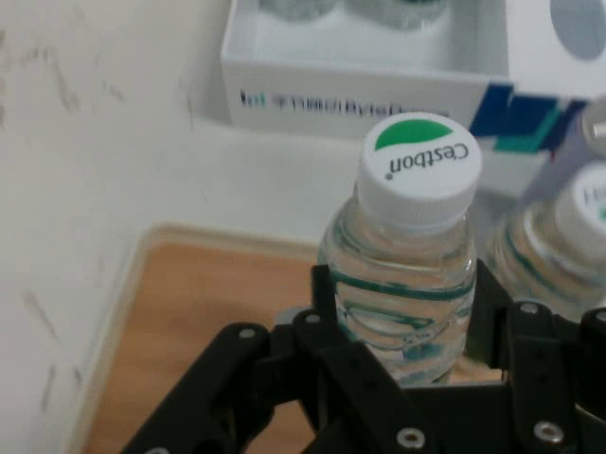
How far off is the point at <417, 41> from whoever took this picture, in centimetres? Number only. 47.3
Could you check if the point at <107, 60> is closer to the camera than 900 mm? Yes
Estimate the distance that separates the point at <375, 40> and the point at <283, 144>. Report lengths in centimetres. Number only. 12.5
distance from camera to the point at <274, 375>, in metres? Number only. 0.137
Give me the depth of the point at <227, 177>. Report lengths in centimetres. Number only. 41.6
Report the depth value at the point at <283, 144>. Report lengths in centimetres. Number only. 43.1
